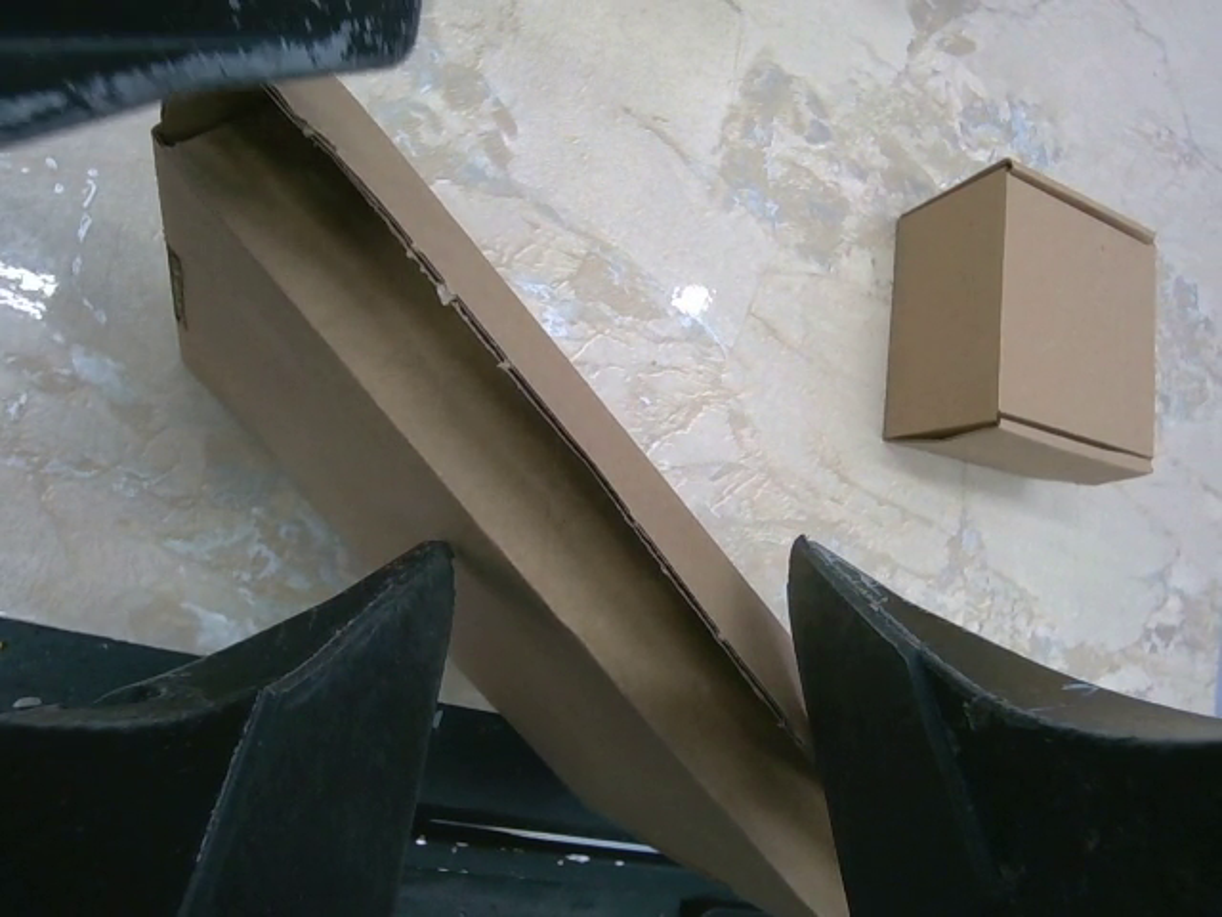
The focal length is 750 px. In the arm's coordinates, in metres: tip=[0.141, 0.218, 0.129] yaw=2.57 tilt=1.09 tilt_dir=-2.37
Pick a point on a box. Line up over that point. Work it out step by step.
Box: pixel (340, 310)
Spot straight below the gripper: (618, 560)
Gap right in the picture ≈ -0.055 m
Gap up in the picture ≈ 0.039 m
Picture right, in the arm's axes = (cos(yaw), sin(yaw)) = (cos(2.57), sin(2.57)) = (-0.841, 0.541)
Picture up, in the arm's axes = (-sin(yaw), cos(yaw)) = (-0.541, -0.841)
Move = gap right × picture right + gap up × picture up = -0.055 × (-0.841, 0.541) + 0.039 × (-0.541, -0.841) = (0.025, -0.063) m
New position = tip + move = (0.141, 0.218) + (0.025, -0.063) = (0.166, 0.155) m
Length of the move = √(0.025² + (-0.063)²) = 0.068 m
Lined up before the move (within 0.02 m)? 0.068 ≥ 0.02, so no
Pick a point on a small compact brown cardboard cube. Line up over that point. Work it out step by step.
Small compact brown cardboard cube: pixel (1020, 371)
Spot straight below the gripper: (618, 560)
Gap right in the picture ≈ 0.198 m
Gap up in the picture ≈ 0.080 m
Picture right, in the arm's axes = (cos(yaw), sin(yaw)) = (cos(2.57), sin(2.57)) = (-0.841, 0.541)
Picture up, in the arm's axes = (-sin(yaw), cos(yaw)) = (-0.541, -0.841)
Move = gap right × picture right + gap up × picture up = 0.198 × (-0.841, 0.541) + 0.080 × (-0.541, -0.841) = (-0.210, 0.040) m
New position = tip + move = (0.141, 0.218) + (-0.210, 0.040) = (-0.069, 0.258) m
Length of the move = √((-0.210)² + 0.040²) = 0.214 m
Lined up before the move (within 0.02 m)? 0.214 ≥ 0.02, so no
